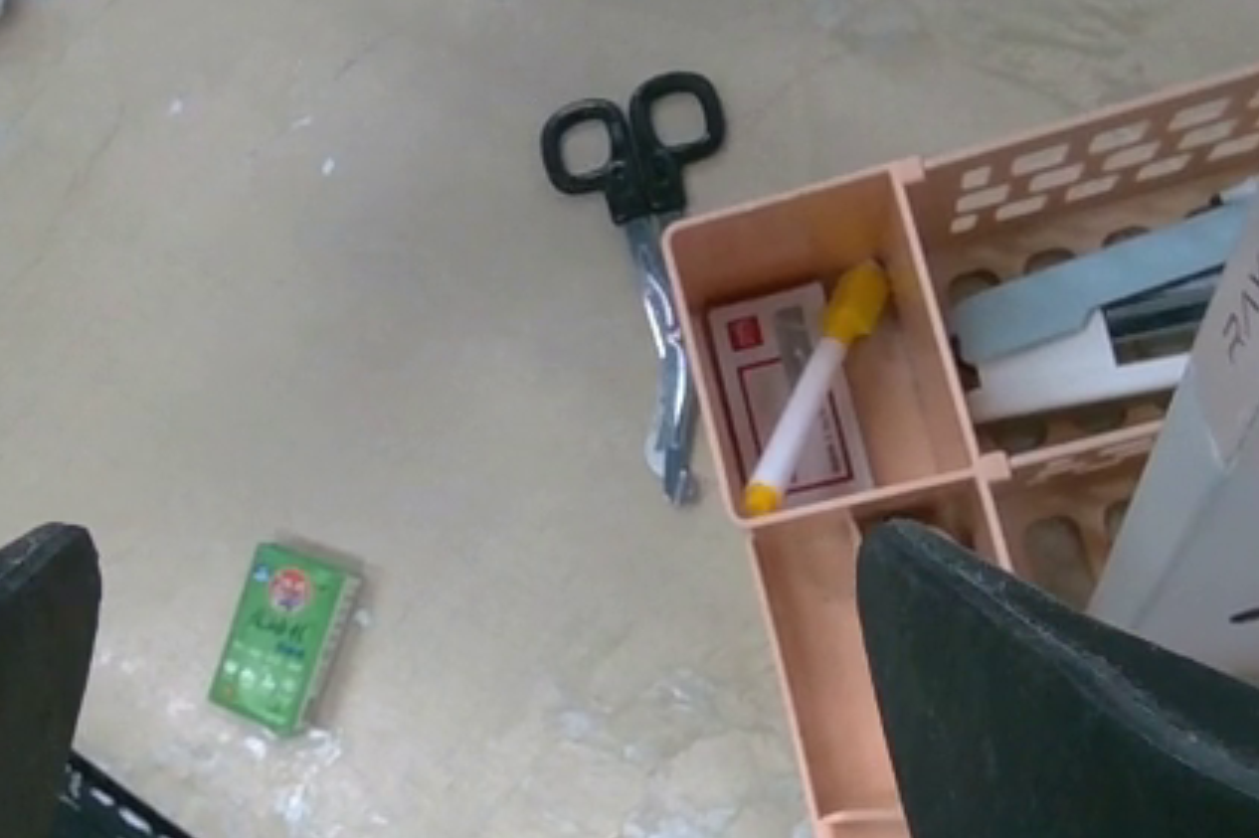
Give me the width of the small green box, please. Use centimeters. 3.6 cm.
